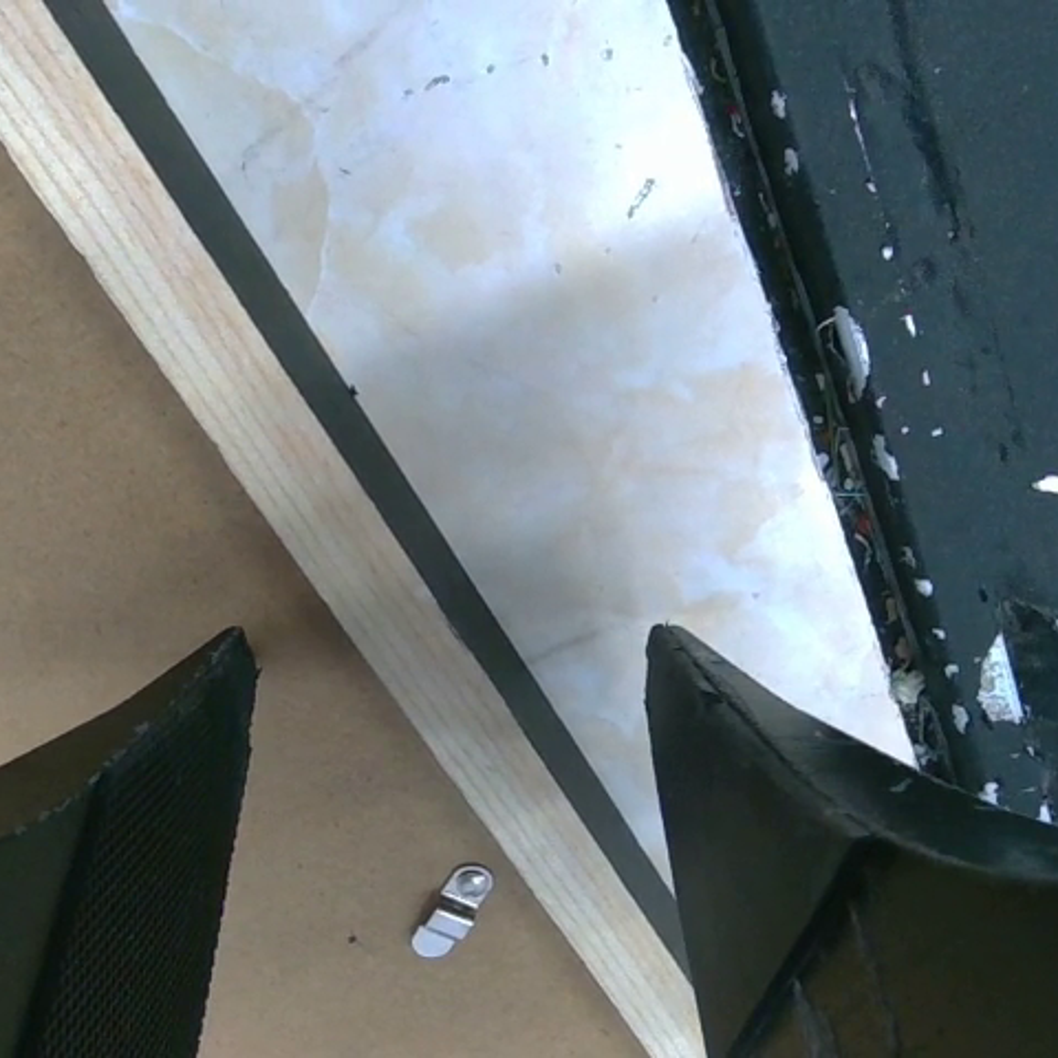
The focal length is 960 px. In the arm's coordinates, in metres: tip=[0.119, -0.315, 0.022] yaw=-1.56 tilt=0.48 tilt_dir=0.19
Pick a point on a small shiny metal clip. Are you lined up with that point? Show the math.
Small shiny metal clip: at (466, 891)
Where the gripper would land: (455, 634)
Offset right in the picture: about 0.002 m
Offset up in the picture: about -0.061 m
Picture right, in the arm's axes = (cos(yaw), sin(yaw)) = (cos(-1.56), sin(-1.56)) = (0.011, -1.000)
Picture up, in the arm's axes = (-sin(yaw), cos(yaw)) = (1.000, 0.011)
Move = offset right * picture right + offset up * picture up = 0.002 * (0.011, -1.000) + (-0.061) * (1.000, 0.011) = (-0.061, -0.003) m
New position = tip + move = (0.119, -0.315) + (-0.061, -0.003) = (0.058, -0.318) m
Distance to move = sqrt((-0.061)^2 + (-0.003)^2) = 0.061 m
Lined up (within 0.02 m)? 0.061 >= 0.02, so no
